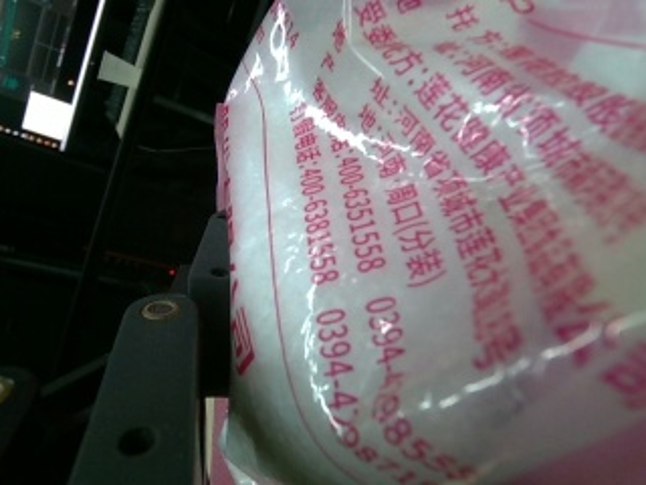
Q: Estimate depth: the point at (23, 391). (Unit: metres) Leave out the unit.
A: 0.06
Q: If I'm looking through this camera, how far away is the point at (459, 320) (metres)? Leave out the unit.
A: 0.06
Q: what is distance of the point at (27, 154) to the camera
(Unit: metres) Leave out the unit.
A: 2.00
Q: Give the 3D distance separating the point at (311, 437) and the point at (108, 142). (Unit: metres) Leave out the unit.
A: 2.20
